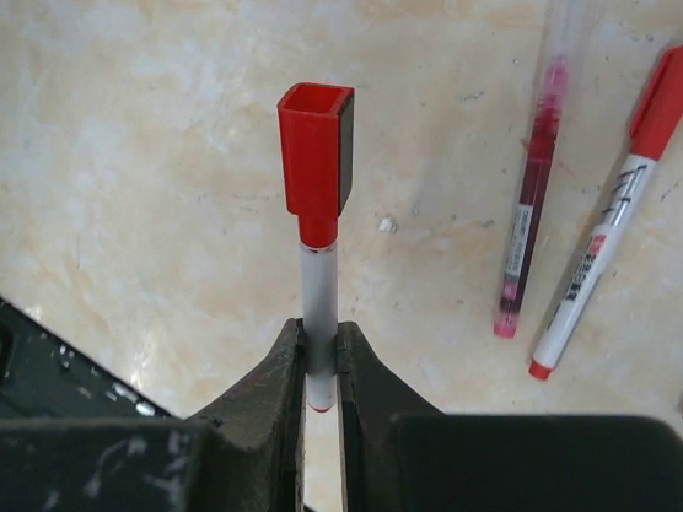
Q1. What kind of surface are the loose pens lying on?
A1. A mottled cream-coloured surface

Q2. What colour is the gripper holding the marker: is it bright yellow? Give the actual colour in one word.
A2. Black

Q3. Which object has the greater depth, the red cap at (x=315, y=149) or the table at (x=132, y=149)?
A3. the table

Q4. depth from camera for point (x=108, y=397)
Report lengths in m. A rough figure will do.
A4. 0.29 metres

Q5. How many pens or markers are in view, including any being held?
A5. Three pens

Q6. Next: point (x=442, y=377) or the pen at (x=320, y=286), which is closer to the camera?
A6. the pen at (x=320, y=286)

